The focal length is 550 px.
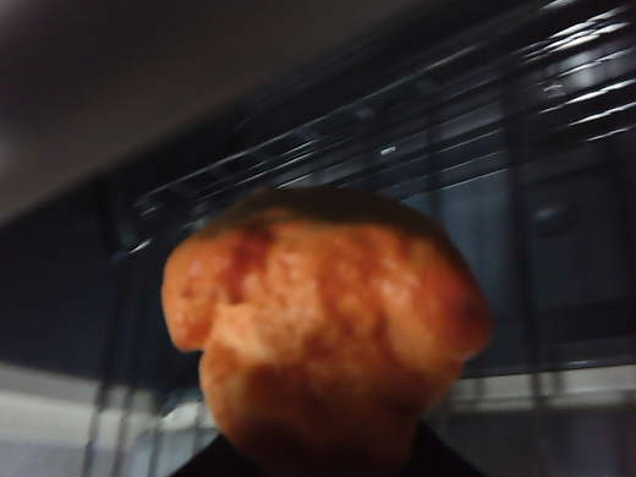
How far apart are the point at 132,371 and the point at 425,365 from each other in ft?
0.673

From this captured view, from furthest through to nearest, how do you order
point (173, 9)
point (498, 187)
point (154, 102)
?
point (498, 187) > point (154, 102) > point (173, 9)

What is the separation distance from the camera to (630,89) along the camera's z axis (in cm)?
19.4

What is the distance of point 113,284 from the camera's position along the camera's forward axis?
247 millimetres

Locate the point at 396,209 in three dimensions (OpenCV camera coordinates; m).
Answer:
(0.012, -0.004, 0.084)

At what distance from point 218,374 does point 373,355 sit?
21 mm

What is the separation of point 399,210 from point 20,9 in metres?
0.069

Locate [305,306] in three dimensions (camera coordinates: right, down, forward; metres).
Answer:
(-0.002, 0.009, 0.071)

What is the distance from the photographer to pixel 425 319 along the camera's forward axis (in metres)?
0.072

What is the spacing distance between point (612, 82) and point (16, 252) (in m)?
0.232

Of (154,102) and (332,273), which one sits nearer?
(332,273)

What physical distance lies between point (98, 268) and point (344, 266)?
7.83 inches

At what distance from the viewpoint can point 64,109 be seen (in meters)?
0.114

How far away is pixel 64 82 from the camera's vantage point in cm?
10.7

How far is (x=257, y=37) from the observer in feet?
0.345

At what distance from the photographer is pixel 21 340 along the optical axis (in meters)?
0.214

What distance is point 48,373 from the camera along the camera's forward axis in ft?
0.730

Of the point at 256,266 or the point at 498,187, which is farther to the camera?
the point at 498,187

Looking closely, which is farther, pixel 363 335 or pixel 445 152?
pixel 445 152

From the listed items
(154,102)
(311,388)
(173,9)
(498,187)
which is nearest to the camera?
(311,388)

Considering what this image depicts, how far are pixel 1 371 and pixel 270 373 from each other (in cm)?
18.2

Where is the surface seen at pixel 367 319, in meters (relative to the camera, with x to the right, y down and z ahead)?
(0.006, 0.011, 0.071)

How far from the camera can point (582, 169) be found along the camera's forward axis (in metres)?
0.195
